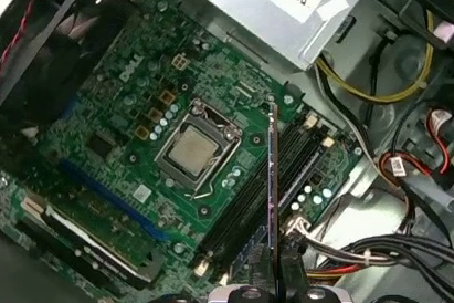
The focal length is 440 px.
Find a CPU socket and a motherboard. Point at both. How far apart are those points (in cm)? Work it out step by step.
CPU socket: at (206, 137), depth ≈ 36.2 cm
Motherboard: at (136, 195), depth ≈ 37.0 cm
Difference in the image plane ≈ 7.8 cm
Depth difference = 37.0 - 36.2 = 0.8 cm
Straight-line distance = √(difference in the image plane² + depth difference²) = √(7.8² + 0.8²) = 7.8 cm
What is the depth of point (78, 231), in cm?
30.0
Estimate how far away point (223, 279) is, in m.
0.35
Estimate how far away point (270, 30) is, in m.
0.23
